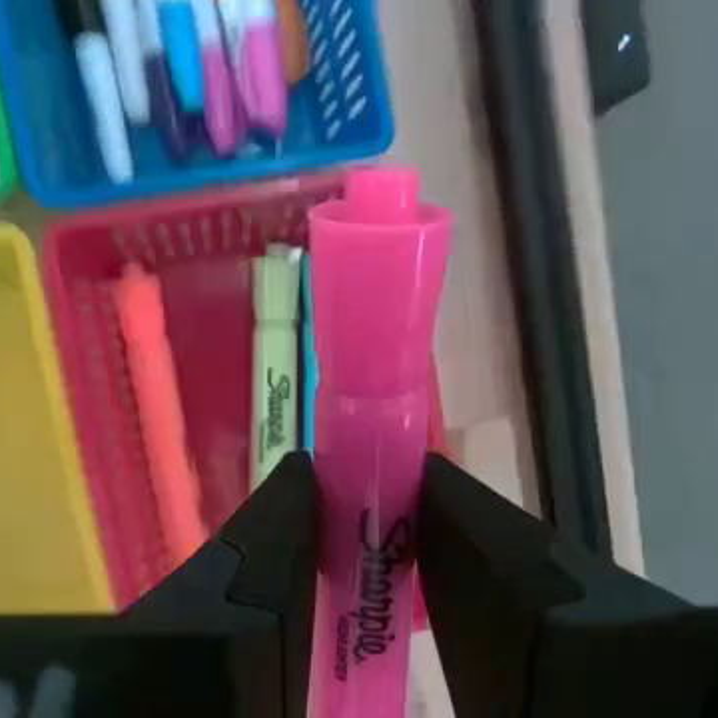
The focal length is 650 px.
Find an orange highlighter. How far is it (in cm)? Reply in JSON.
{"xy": [136, 290], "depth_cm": 23.2}
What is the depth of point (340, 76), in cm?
22.4
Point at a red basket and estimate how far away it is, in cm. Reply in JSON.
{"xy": [176, 232], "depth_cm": 21.1}
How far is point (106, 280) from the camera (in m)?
0.23
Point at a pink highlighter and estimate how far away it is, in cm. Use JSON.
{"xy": [381, 236], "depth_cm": 7.9}
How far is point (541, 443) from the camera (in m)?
0.27
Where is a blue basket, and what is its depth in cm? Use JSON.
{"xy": [342, 108], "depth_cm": 22.6}
